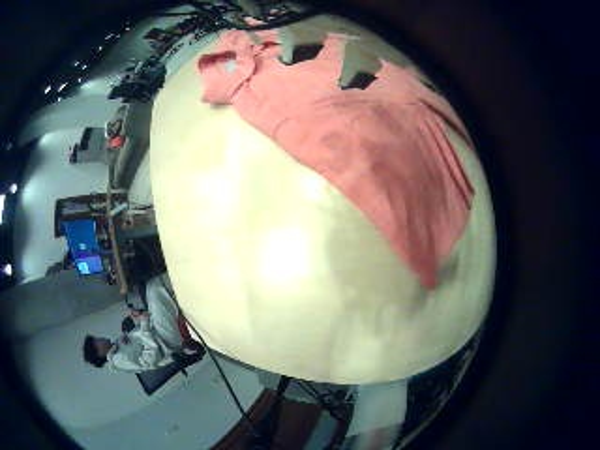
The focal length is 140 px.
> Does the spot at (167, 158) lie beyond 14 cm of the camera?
yes
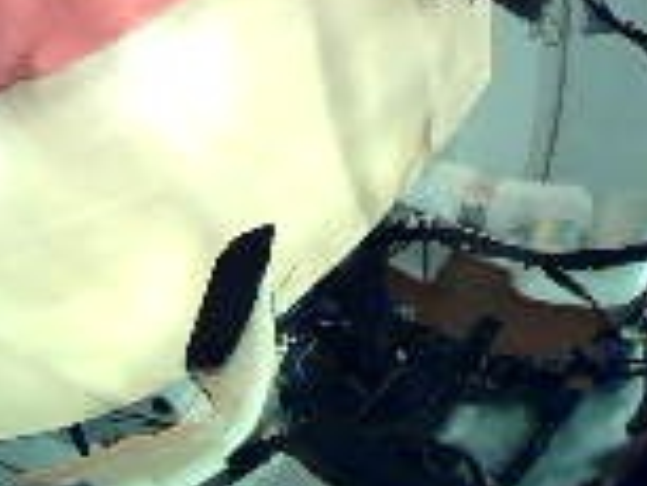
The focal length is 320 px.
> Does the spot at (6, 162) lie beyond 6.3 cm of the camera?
yes
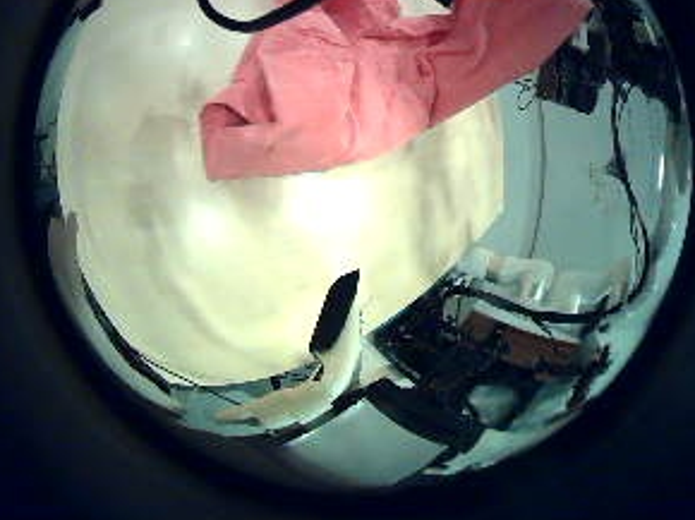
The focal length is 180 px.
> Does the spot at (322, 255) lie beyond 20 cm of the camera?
yes
